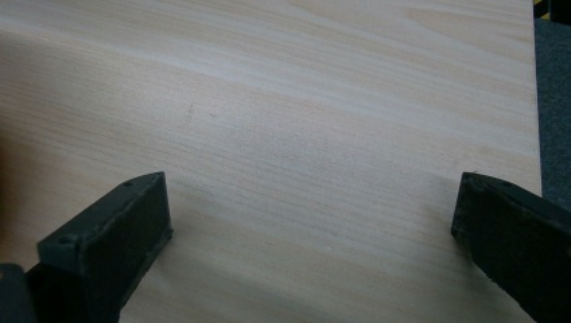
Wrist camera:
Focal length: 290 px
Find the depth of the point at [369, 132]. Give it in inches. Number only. 4.4
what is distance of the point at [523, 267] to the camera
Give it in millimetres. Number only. 64
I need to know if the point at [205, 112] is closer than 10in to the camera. yes
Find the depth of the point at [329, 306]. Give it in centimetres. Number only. 8.7
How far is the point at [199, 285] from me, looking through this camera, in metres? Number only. 0.090
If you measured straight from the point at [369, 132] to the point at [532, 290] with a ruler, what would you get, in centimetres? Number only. 6.6
